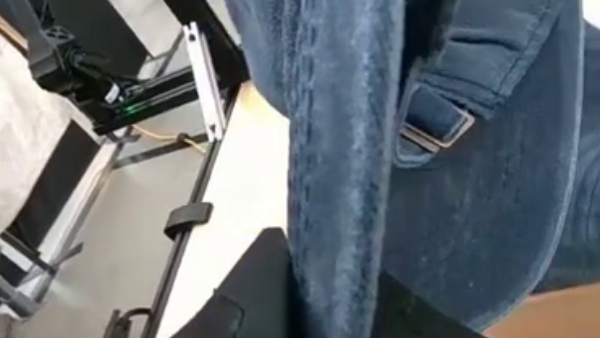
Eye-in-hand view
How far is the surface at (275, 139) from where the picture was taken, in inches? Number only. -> 22.8
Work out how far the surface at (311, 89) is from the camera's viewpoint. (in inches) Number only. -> 3.2
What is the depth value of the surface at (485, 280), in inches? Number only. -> 6.0
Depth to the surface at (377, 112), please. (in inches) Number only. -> 2.9
